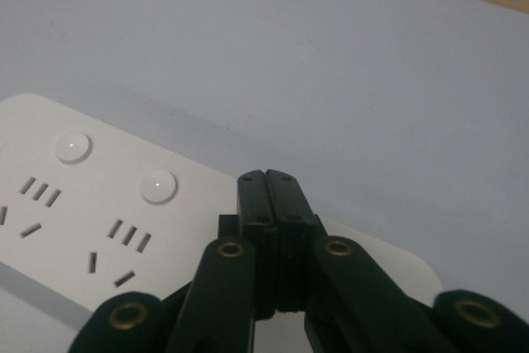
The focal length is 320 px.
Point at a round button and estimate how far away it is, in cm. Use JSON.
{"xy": [159, 186], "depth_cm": 12.7}
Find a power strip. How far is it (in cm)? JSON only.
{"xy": [81, 203], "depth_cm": 12.5}
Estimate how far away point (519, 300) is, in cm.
14.4
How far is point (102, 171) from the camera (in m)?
0.130
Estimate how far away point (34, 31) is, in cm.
20.1
